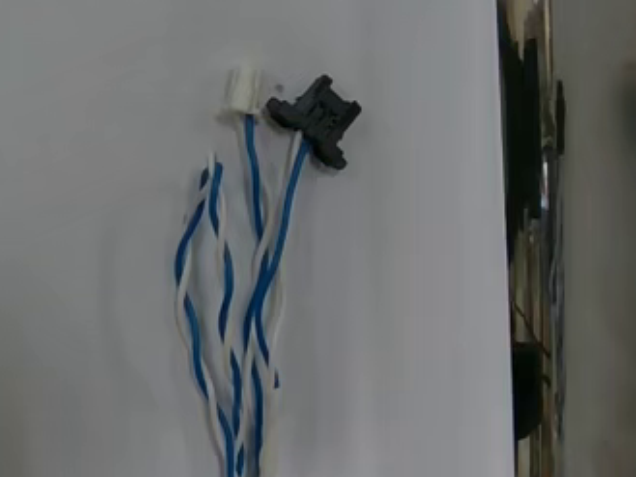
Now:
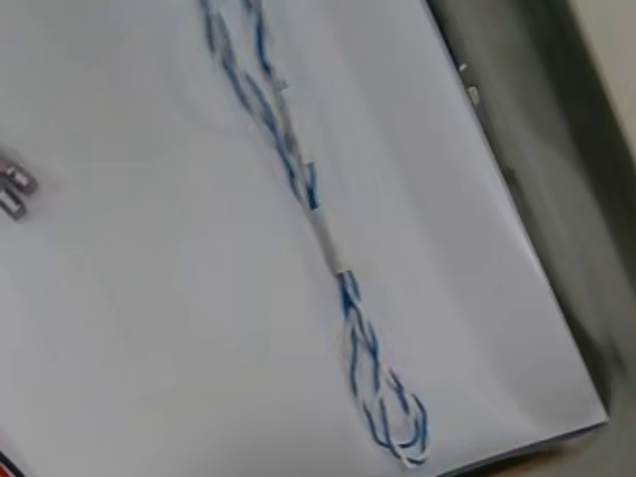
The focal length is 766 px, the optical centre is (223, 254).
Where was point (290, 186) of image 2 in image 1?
out of view
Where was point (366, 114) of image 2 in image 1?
[374, 456]
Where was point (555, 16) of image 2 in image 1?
out of view
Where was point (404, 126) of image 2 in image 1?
out of view
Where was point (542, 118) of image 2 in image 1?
out of view
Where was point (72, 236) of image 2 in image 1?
out of view
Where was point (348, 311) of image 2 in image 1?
out of view
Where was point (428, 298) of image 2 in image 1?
out of view
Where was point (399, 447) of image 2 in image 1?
out of view
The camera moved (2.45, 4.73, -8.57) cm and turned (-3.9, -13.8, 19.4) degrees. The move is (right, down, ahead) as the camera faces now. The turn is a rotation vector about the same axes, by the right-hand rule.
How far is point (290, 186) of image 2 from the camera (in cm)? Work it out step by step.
In image 1: out of view, so can't triangulate
Depth ≈ 20.9 cm
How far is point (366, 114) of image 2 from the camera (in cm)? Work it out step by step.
In image 1: (374, 456)
Lens distortion: small
Corrected for the turn = (374, 456) rotated by (3.9, 13.8, -19.4) degrees = (629, 319)
Disparity in x = 629 - 366 = 263 px
Pixels from centre = 629 - 223 = 406 px
Depth = (focal length × move right - pixels from centre × move ahead) / disparity = (766 × 2.45 - 406 × (-8.57)) / 263 = (1876.7 - (-3479.42)) / 263 = 5356.12 / 263 = 20.4 cm
